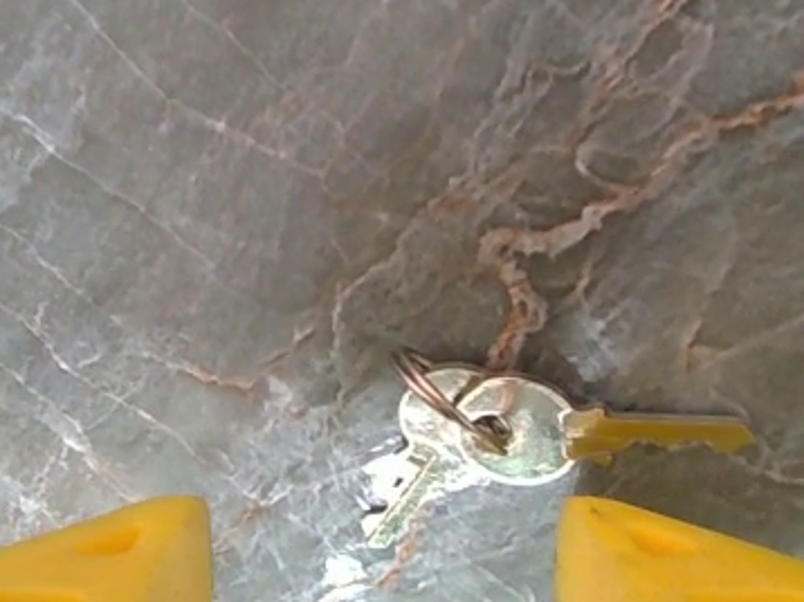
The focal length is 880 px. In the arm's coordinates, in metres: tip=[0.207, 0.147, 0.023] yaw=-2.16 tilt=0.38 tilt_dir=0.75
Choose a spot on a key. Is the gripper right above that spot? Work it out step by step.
Key: at (421, 472)
Where the gripper would land: (420, 472)
Error right in the image ~ 0.000 m
Error up in the image ~ 0.000 m
Image right, in the arm's axes = (cos(yaw), sin(yaw)) = (cos(-2.16), sin(-2.16)) = (-0.556, -0.831)
Image up, in the arm's axes = (-sin(yaw), cos(yaw)) = (0.831, -0.556)
Move = error right * image right + error up * image up = 0.000 * (-0.556, -0.831) + 0.000 * (0.831, -0.556) = (0.000, 0.000) m
New position = tip + move = (0.207, 0.147) + (0.000, 0.000) = (0.207, 0.147) m
Distance to move = sqrt(0.000**2 + 0.000**2) = 0.000 m
Lined up (within 0.02 m)? 0.000 < 0.02, so yes
